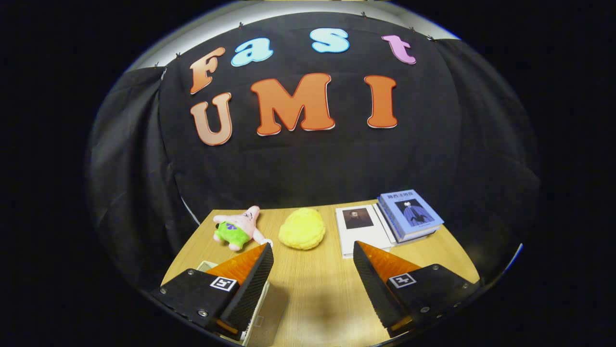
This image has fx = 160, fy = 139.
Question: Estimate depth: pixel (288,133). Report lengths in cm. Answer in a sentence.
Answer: It's 67.4 cm away.

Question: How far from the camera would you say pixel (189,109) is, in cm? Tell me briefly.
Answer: Approximately 60.1 cm.

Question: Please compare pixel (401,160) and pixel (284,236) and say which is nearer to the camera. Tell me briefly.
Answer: Closer: pixel (284,236)

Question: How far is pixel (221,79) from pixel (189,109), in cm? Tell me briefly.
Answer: Straight line: 27.0 cm.

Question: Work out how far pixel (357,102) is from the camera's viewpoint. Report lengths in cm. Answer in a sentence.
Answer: It's 59.8 cm away.

